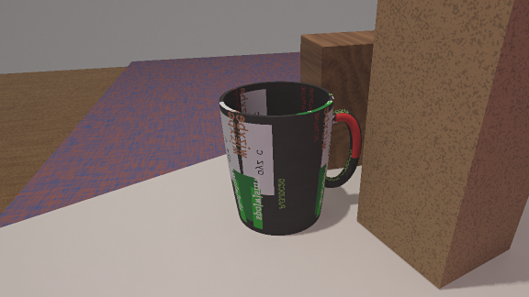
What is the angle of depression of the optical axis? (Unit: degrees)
26 degrees

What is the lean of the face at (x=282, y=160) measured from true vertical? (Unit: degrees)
3 degrees

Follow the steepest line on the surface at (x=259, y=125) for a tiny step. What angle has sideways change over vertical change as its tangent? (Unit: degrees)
1 degree

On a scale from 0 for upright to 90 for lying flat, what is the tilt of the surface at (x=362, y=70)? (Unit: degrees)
0 degrees

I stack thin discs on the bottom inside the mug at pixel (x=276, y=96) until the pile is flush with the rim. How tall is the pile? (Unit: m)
0.104 m

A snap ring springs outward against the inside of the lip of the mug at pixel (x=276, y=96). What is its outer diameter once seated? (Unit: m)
0.083 m

